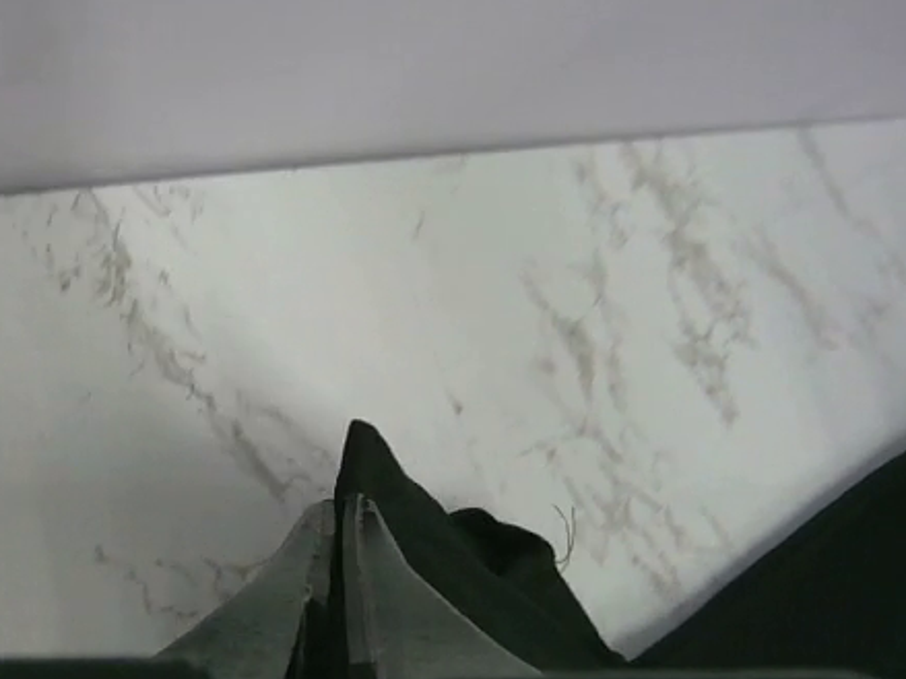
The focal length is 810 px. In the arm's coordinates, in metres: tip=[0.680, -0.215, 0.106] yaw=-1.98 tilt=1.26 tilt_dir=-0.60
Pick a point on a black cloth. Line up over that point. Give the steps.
Black cloth: at (878, 587)
Going straight down, the gripper lands at: (188, 576)
Error right in the image ≈ 0.324 m
Error up in the image ≈ 0.014 m
Image right, in the arm's axes = (cos(yaw), sin(yaw)) = (cos(-1.98), sin(-1.98)) = (-0.398, -0.917)
Image up, in the arm's axes = (-sin(yaw), cos(yaw)) = (0.917, -0.398)
Move = error right * image right + error up * image up = 0.324 * (-0.398, -0.917) + 0.014 * (0.917, -0.398) = (-0.116, -0.303) m
Goal = tip + move = (0.680, -0.215) + (-0.116, -0.303) = (0.564, -0.518) m
Distance to move = sqrt((-0.116)^2 + (-0.303)^2) = 0.324 m
Lined up before the move (within 0.02 m)? 0.324 >= 0.02, so no
